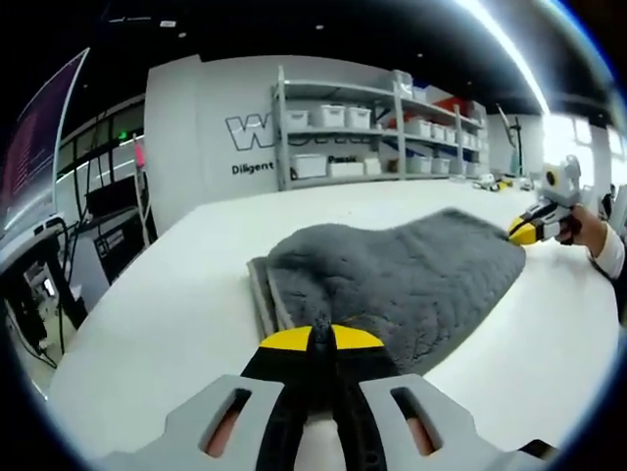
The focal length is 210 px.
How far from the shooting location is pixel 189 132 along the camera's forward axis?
183.7 cm

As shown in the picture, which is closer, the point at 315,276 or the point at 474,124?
the point at 315,276

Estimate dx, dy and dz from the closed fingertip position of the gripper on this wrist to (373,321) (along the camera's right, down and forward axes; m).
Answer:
(0.039, 0.006, 0.000)

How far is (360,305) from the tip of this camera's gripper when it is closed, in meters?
0.033

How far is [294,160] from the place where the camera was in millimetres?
2267

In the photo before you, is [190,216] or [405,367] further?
[190,216]

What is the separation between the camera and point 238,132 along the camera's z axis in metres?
2.209

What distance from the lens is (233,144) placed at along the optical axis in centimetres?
222.9

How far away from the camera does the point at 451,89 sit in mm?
2939

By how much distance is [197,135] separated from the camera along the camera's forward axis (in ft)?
6.367

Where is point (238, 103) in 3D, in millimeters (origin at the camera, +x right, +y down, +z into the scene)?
(-984, -1638, 2092)

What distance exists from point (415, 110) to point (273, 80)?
7.329ft

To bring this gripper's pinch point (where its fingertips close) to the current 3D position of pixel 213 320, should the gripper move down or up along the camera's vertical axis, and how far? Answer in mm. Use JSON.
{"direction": "down", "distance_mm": 27}

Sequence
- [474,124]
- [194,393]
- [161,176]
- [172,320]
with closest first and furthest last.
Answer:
[194,393]
[172,320]
[161,176]
[474,124]

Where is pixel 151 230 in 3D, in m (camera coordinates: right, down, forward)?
(-1.994, -0.056, 1.915)

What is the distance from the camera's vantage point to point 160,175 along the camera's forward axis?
1819mm

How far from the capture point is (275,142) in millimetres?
2407

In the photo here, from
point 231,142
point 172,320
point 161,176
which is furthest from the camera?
point 231,142

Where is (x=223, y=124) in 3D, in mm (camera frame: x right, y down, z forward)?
(-1145, -1354, 2107)

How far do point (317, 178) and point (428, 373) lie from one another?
7.633 ft

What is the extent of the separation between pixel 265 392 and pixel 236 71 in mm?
3050

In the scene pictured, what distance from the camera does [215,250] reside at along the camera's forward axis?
12.58 inches

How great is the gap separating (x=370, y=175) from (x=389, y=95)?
3.688 feet

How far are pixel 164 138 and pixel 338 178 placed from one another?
2.148 m

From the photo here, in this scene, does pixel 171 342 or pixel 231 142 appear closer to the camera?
pixel 171 342

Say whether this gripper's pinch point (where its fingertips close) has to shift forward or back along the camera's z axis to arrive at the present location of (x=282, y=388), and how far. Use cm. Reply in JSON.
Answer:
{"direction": "back", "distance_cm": 6.5}

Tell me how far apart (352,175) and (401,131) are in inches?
34.12
